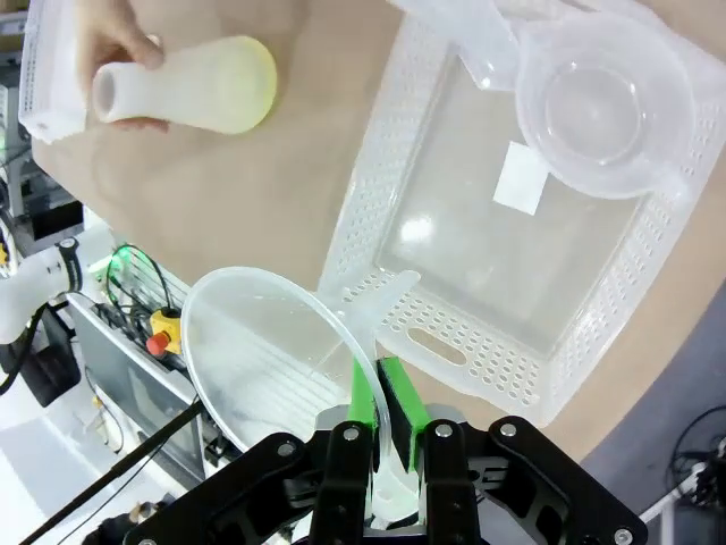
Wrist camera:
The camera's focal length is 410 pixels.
Comparing the surface at x=369, y=277 with the surface at x=648, y=94, the object at greater depth is the surface at x=369, y=277.
The camera is separated from the surface at x=24, y=317 by 63.5 centimeters.
Seen from the camera, the surface at x=53, y=277 lies at a depth of 71.9 centimeters.
Seen from the camera, the surface at x=296, y=112 lies at a depth of 37.9 centimeters.
The camera is separated from the surface at x=342, y=70 by 34.3 centimeters.
The distance between the lens and the surface at x=492, y=275 is 34.6 centimeters.
The distance separating the surface at x=53, y=277 and the surface at x=492, y=275 is roughly 87.4 centimeters.
